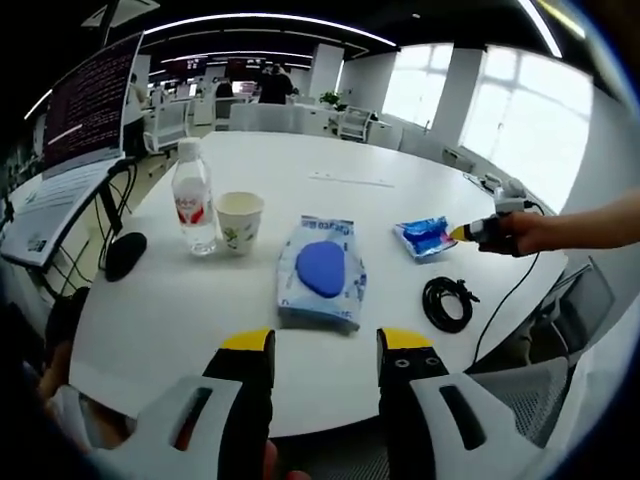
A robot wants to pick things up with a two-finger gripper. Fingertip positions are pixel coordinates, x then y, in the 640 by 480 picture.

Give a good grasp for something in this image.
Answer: [[432, 276], [448, 298]]

